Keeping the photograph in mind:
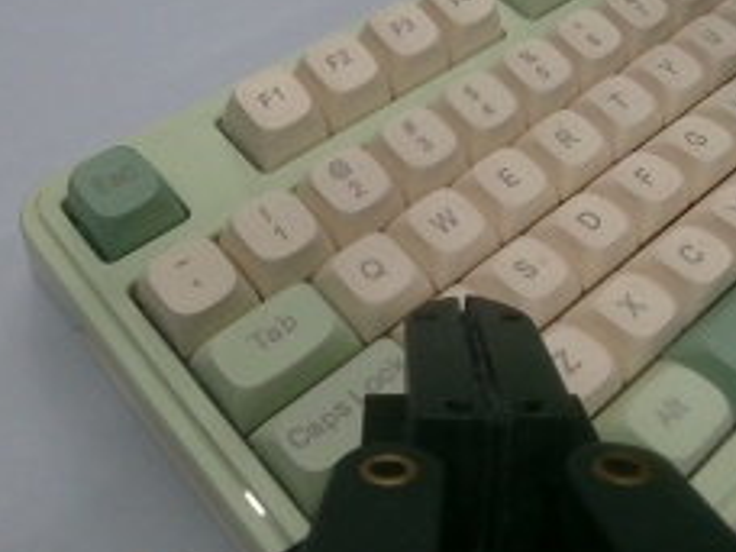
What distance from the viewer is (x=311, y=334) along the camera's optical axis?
12.7 centimetres

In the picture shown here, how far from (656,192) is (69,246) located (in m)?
0.122

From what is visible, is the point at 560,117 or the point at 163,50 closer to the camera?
the point at 560,117

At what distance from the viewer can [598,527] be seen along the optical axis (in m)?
0.059

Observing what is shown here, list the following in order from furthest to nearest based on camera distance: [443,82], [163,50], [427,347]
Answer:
[163,50] > [443,82] > [427,347]

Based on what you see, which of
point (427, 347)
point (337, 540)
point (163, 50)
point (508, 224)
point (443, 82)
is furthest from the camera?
point (163, 50)

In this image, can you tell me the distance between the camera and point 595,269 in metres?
0.139

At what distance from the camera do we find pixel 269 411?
4.87 inches

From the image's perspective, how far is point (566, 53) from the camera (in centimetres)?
17.3

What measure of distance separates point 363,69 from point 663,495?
0.122 m

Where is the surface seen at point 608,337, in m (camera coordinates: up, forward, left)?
(-0.012, 0.129, -0.045)

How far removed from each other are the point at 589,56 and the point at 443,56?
0.035 meters

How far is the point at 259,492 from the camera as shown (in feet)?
0.382

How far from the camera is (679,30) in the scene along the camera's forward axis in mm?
185

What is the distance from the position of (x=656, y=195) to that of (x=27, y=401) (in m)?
0.144

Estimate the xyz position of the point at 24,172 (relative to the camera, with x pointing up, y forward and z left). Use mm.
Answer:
(28, 195, 94)

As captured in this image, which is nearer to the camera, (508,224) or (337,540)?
(337,540)

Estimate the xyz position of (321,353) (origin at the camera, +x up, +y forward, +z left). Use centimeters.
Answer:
(-1.4, 12.7, 0.8)

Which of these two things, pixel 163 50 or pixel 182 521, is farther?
pixel 163 50

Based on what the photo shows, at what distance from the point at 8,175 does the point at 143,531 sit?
4.33 inches

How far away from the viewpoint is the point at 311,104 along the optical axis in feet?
0.508

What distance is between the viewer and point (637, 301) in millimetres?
133
